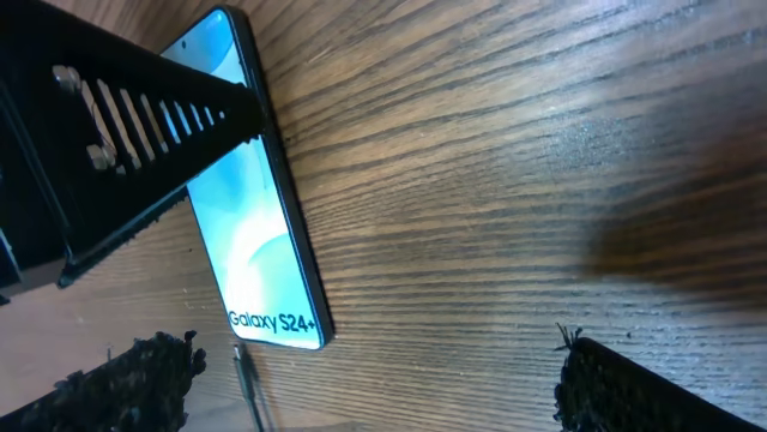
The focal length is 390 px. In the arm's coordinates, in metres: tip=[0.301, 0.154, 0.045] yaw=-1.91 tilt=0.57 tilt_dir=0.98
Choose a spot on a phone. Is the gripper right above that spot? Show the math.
Phone: at (259, 240)
Where the gripper would land: (460, 275)
Offset right in the picture ≈ -0.099 m
Offset up in the picture ≈ -0.005 m, ignoring height (the point only appears above the landing spot because of the viewpoint)
Picture right, in the arm's axes = (cos(yaw), sin(yaw)) = (cos(-1.91), sin(-1.91)) = (-0.333, -0.943)
Picture up, in the arm's axes = (-sin(yaw), cos(yaw)) = (0.943, -0.333)
Move = offset right × picture right + offset up × picture up = -0.099 × (-0.333, -0.943) + (-0.005) × (0.943, -0.333) = (0.028, 0.095) m
Target = tip + move = (0.301, 0.154) + (0.028, 0.095) = (0.329, 0.249) m
Length of the move = √(0.028² + 0.095²) = 0.099 m
Lined up (within 0.02 m)? 0.099 ≥ 0.02, so no
